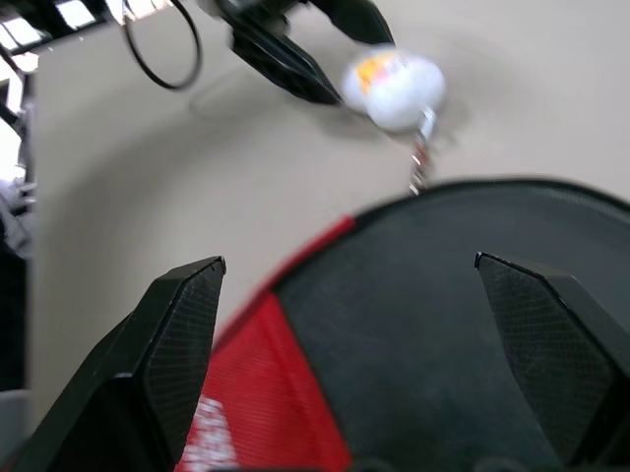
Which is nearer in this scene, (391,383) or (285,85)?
(391,383)

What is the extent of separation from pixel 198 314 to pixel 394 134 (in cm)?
20.2

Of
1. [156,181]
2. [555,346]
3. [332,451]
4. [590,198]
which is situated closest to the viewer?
[555,346]

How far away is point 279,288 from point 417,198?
8.8 cm

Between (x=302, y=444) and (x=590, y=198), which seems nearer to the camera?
(x=302, y=444)

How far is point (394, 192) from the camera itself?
219 mm

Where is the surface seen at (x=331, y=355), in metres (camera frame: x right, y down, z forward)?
(0.009, 0.050, 0.162)

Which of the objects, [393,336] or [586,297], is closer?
[586,297]

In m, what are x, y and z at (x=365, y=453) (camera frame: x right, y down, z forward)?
(0.020, 0.079, 0.139)

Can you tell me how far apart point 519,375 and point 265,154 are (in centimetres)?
20.8

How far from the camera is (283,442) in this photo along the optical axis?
0.144m

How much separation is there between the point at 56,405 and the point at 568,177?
9.39 inches

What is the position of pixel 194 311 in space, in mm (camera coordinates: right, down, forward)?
(-24, 16, 82)

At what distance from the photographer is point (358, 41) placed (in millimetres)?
279

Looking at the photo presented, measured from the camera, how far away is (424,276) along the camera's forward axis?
0.177 meters

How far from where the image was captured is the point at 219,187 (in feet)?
0.813

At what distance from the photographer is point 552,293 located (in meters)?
0.073

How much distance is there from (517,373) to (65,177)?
0.310 metres

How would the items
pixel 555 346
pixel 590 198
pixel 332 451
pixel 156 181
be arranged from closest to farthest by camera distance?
pixel 555 346 < pixel 332 451 < pixel 590 198 < pixel 156 181

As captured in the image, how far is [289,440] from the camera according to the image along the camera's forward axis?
0.472 ft

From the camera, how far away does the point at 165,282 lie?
0.259ft

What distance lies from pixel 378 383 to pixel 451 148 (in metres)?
0.150

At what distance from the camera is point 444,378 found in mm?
149
